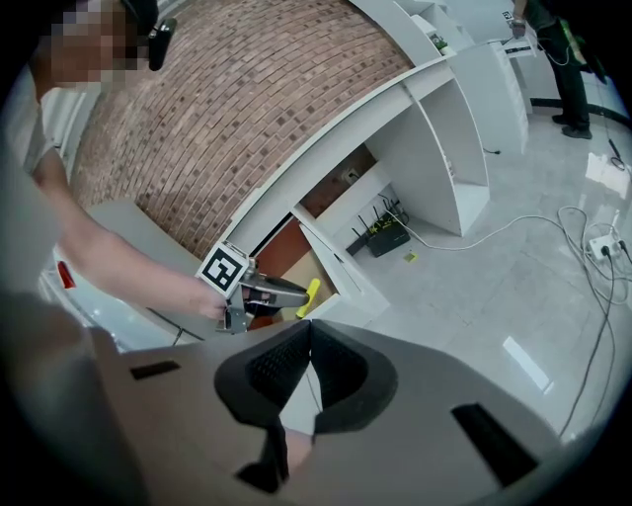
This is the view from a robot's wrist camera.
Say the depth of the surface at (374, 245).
Looks like 945 millimetres.
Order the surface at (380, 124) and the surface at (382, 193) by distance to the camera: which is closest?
The surface at (380, 124), I think.
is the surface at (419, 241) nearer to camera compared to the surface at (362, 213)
Yes.
